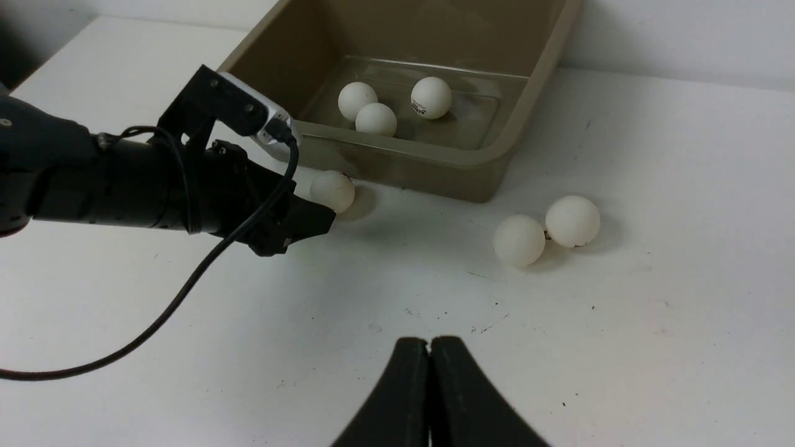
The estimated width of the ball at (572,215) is 4.0 cm.
